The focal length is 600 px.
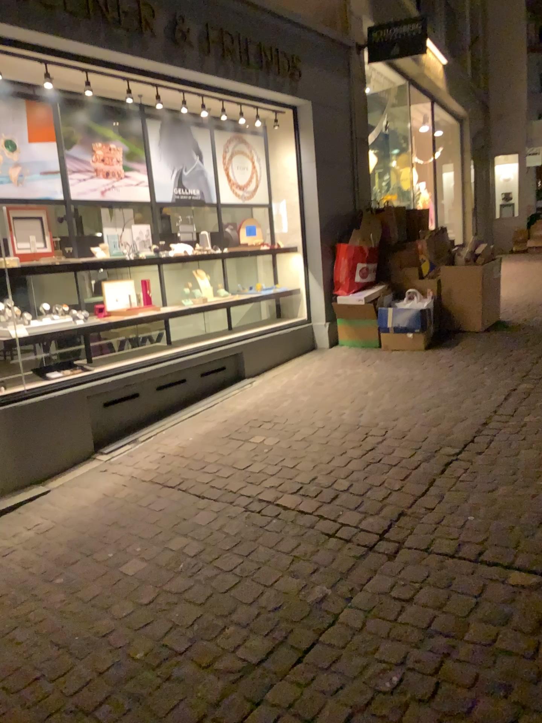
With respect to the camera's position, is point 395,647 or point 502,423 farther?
point 502,423

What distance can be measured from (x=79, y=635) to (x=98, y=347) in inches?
90.2

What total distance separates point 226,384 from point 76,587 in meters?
2.64

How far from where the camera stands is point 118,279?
4.49 m

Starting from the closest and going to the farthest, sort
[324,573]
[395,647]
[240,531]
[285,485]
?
[395,647], [324,573], [240,531], [285,485]

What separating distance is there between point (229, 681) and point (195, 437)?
2.06m

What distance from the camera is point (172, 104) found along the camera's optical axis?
4.66 meters

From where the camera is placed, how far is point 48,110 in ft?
12.8

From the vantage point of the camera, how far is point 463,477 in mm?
2879

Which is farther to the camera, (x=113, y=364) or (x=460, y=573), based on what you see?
(x=113, y=364)

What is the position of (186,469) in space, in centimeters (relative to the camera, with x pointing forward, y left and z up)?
(340, 47, -65)

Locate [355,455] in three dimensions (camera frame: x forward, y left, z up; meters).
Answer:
(3.31, -0.47, -0.56)

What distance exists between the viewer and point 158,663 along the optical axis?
6.40 ft

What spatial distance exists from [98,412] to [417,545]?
7.60 ft

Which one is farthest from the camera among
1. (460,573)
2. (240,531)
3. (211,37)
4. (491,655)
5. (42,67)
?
(211,37)

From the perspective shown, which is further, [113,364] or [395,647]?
[113,364]

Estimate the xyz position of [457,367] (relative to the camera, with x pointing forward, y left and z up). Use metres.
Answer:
(4.57, -1.43, -0.10)

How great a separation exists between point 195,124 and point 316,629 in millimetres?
4119

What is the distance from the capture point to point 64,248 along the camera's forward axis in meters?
4.09

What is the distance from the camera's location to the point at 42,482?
11.4 feet

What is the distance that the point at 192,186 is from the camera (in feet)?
16.1

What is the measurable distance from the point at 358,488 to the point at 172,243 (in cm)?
269

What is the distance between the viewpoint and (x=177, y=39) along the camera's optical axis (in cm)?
405
